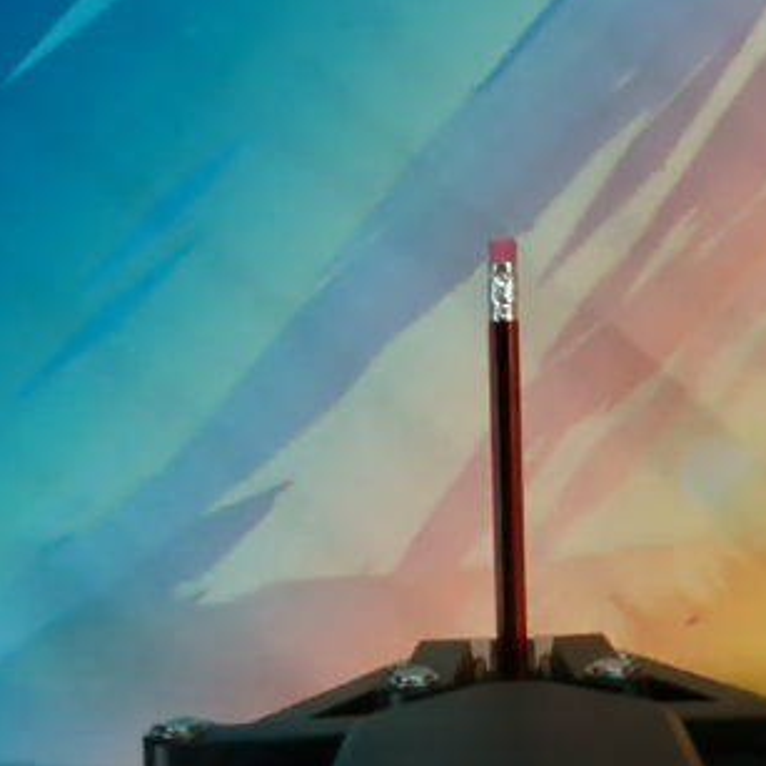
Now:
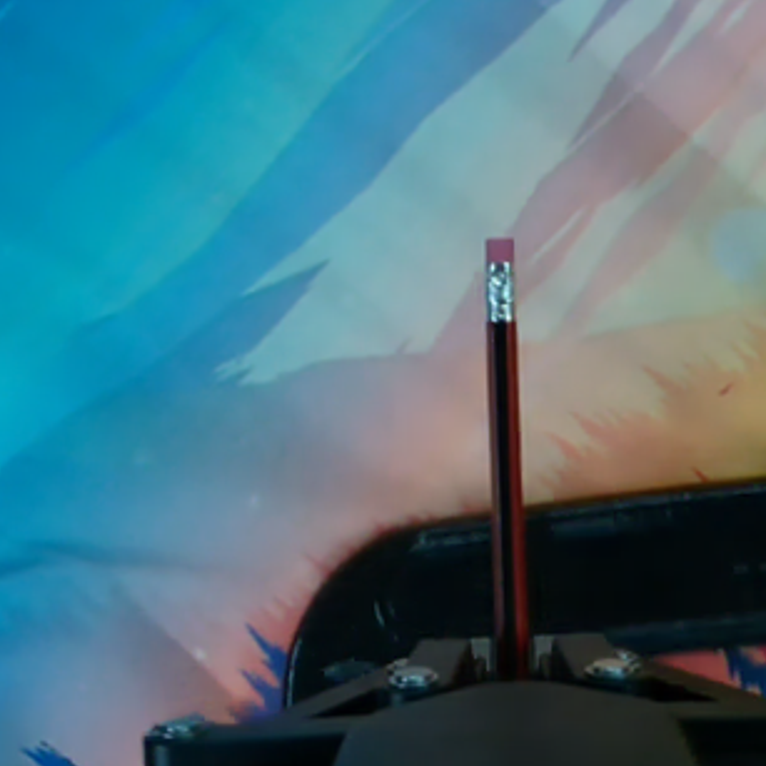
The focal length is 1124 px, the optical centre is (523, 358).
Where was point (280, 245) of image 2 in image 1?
[242, 467]
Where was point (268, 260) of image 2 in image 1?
[229, 482]
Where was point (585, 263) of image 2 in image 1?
[550, 490]
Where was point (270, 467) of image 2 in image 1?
[229, 689]
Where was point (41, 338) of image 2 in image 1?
[2, 555]
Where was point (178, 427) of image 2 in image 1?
[137, 647]
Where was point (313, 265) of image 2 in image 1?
[275, 485]
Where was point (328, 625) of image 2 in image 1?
out of view
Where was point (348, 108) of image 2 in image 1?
[312, 332]
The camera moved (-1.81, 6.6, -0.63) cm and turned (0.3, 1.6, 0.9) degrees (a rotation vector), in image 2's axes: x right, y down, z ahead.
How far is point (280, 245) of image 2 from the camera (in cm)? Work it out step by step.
Match in image 1: (242, 467)
Lens distortion: small
Without the rotation = (242, 467) rotated by (-0.3, -1.6, -0.9) degrees = (210, 478)
Disparity in y = 478 - 245 = 233 px
Pixels from centre = 478 - 358 = 120 px
Depth = (focal length * move down - pixels from centre * move ahead) / disparity = (1124 * 6.6 - 120 * (-0.63)) / 233 = (7418.4 - (-75.6)) / 233 = 7494 / 233 = 32.2 cm
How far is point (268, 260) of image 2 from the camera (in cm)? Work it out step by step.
Match in image 1: (229, 482)
Lens distortion: small
Without the rotation = (229, 482) rotated by (-0.3, -1.6, -0.9) degrees = (197, 494)
Disparity in y = 494 - 260 = 234 px
Pixels from centre = 494 - 358 = 136 px
Depth = (focal length * move down - pixels from centre * move ahead) / disparity = (1124 * 6.6 - 136 * (-0.63)) / 234 = (7418.4 - (-85.68)) / 234 = 7504.08 / 234 = 32.1 cm
